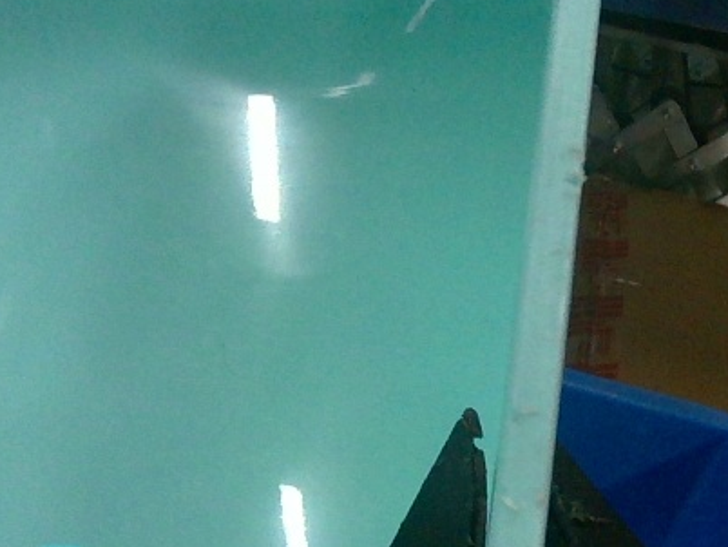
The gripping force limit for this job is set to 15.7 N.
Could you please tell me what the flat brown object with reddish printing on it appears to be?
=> A cardboard box
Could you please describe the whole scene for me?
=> A smooth, glossy green surface with a pale raised edge fills most of the view, with bright light reflections on it. To the right of the edge are a brown cardboard surface, something made of blue plastic and some grey metal-looking parts. Dark pointed shapes, probably the gripper's fingers, come in from the bottom.
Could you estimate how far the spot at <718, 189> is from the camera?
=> approx. 1.075 m
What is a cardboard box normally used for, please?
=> It is normally used for packing, storing or shipping goods.
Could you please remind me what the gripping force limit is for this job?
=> The gripping force limit is 15.7 N.
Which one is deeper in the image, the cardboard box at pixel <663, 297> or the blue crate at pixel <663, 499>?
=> the cardboard box
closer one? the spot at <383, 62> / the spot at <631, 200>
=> the spot at <383, 62>
